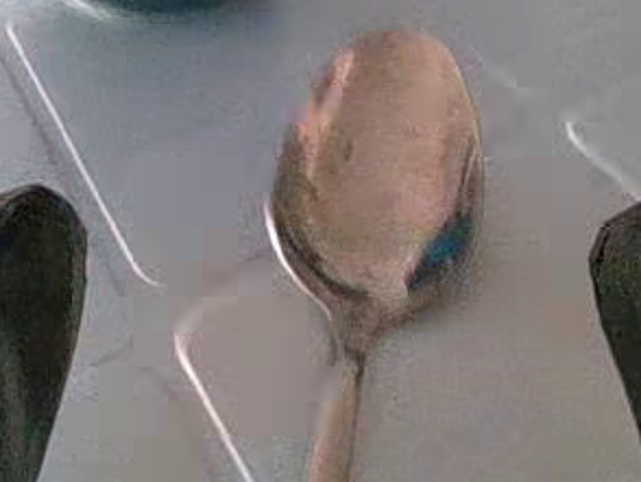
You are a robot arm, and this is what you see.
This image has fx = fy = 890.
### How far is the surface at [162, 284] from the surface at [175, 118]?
5.1 cm.

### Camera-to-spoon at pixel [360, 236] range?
15.7 cm.

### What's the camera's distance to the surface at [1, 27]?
21.6 cm.

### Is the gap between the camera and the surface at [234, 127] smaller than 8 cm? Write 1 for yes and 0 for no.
0

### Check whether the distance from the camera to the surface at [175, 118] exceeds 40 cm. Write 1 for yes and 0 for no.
0

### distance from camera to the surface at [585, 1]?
25.1 cm.

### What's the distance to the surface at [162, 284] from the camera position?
15.5 cm.

